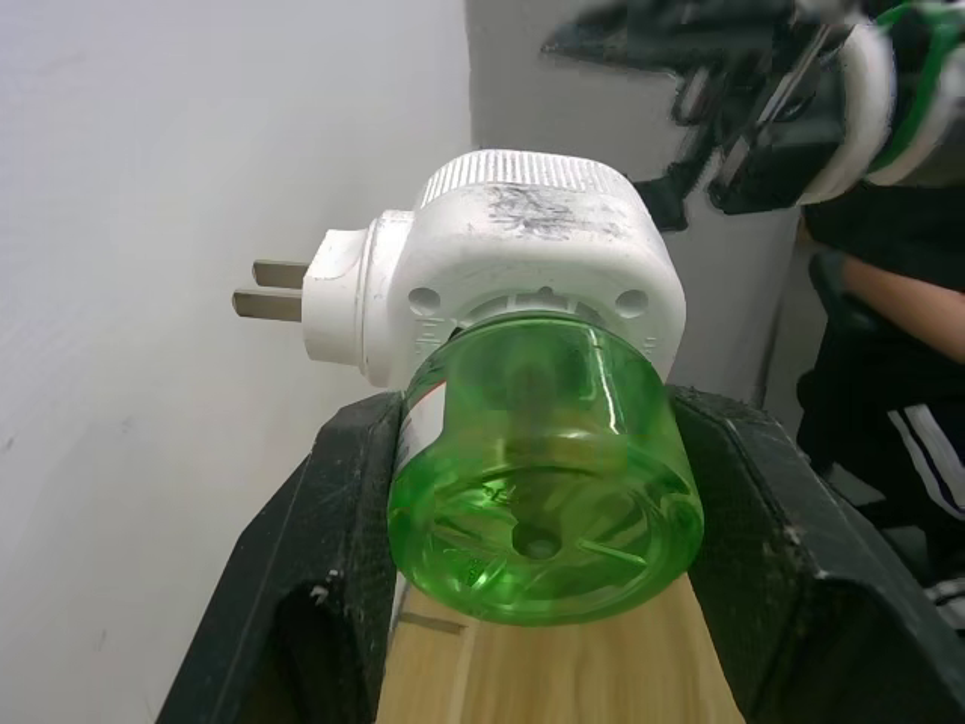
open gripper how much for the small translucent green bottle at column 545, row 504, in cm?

3.6 centimetres, roughly.

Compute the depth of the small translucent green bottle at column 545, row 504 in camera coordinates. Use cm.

Around 7.1 centimetres.

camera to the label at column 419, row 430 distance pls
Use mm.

Around 77 millimetres.

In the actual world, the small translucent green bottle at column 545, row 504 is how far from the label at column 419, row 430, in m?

Best guess: 0.019 metres.

